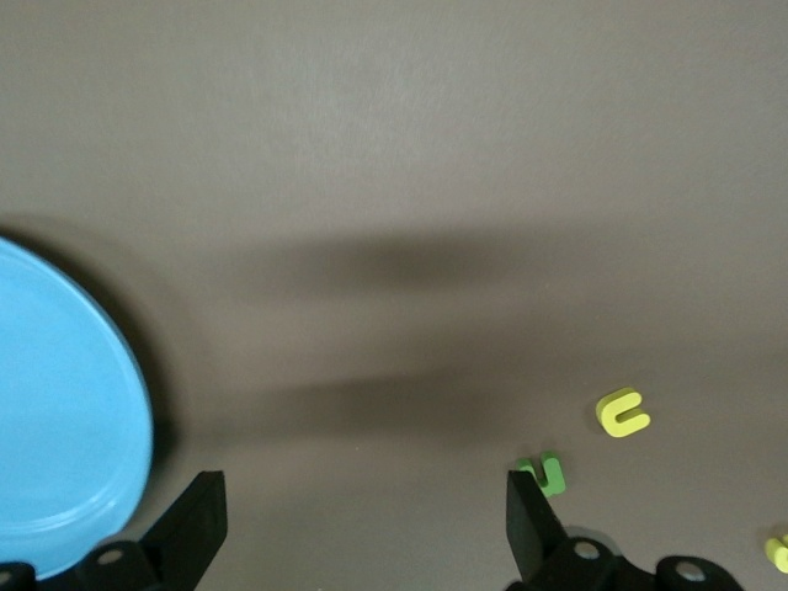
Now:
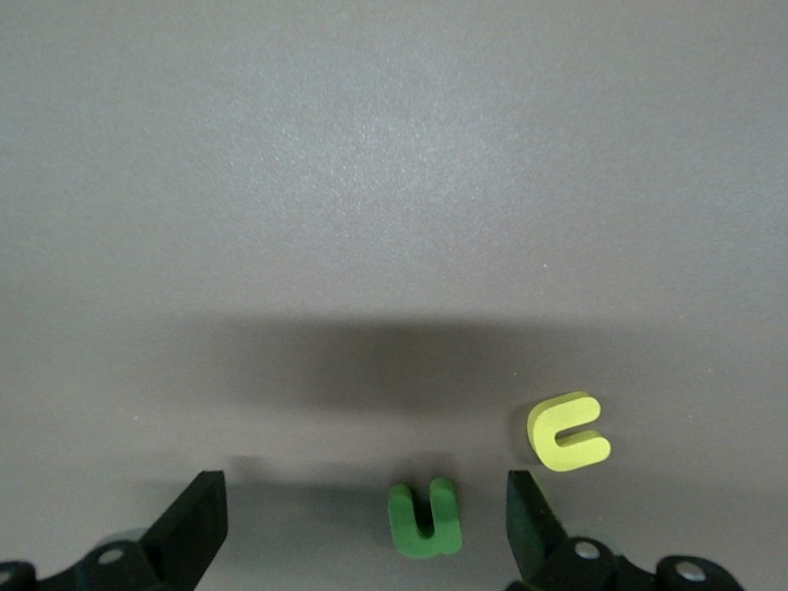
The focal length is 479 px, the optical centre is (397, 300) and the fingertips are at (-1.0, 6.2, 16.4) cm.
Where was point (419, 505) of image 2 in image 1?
[536, 468]
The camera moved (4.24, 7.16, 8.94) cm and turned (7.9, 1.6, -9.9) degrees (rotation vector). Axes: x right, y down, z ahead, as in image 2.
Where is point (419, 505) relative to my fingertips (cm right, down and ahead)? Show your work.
Same point in image 1: (536, 468)
Lens distortion: small
Corrected for the turn = (536, 468) rotated by (-7.9, -1.6, 9.9) degrees = (492, 567)
Parallax in x = 492 − 419 = 73 px
Pixels from centre = 492 − 397 = 95 px
Depth = (focal length × move right − pixels from centre × move ahead) / parallax = (479 × 4.24 − 95 × 8.94) / 73 = (2030.96 − 849.3) / 73 = 1181.66 / 73 = 16.2 cm
Right of the camera = (x − centre x) × depth / focal length = (419 − 397) × 16.2 / 479 = 0.7 cm
Down from the camera = (y − centre y) × depth / focal length = (505 − 300) × 16.2 / 479 = 6.9 cm
From the fingertips = (right, down, depth) − fingertips = (0.7, 6.9, 16.2) − (-1.0, 6.2, 16.4) = (1.7, 0.7, -0.2) cm
Is that point where the fingertips would close? yes
